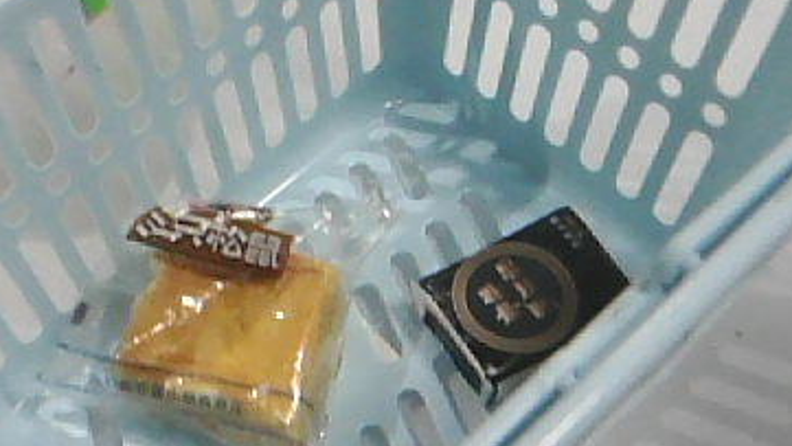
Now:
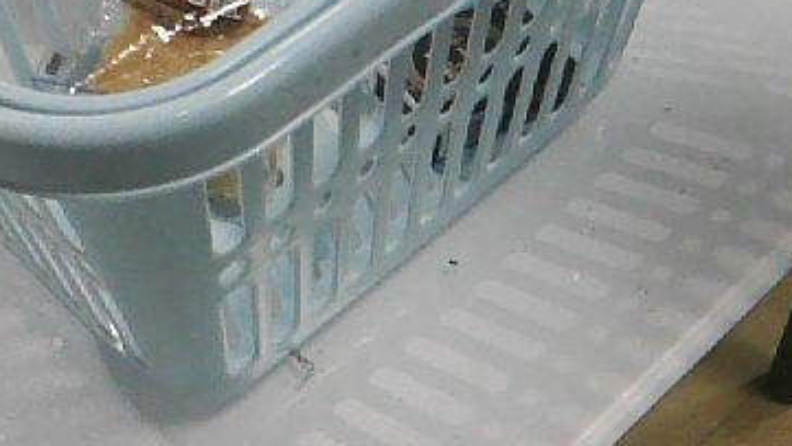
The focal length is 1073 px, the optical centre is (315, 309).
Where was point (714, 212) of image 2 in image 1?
out of view
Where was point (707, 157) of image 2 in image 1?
[780, 390]
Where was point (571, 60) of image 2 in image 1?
hidden
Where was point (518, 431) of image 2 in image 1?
out of view
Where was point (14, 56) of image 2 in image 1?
[39, 302]
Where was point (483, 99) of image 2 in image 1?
hidden
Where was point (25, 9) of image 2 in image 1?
[50, 260]
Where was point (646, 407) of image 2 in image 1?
out of view
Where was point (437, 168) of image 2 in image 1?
hidden
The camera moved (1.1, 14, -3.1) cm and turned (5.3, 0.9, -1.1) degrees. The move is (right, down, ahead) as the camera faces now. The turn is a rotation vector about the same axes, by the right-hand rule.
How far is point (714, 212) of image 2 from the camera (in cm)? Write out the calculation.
Match in image 1: out of view, so can't triangulate
Depth by eye ≈ 44.2 cm
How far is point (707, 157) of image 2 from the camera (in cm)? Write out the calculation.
Match in image 1: (780, 390)
Lens distortion: small
Corrected for the turn = (780, 390) rotated by (-5.3, -0.9, 1.1) degrees = (763, 499)
Parallax in y = 499 - 157 = 342 px
Pixels from centre = 499 - 309 = 190 px
Depth = (focal length × move down - pixels from centre × move ahead) / parallax = (1073 × 14 - 190 × (-3.1)) / 342 = (15022 - (-589)) / 342 = 15611 / 342 = 45.6 cm
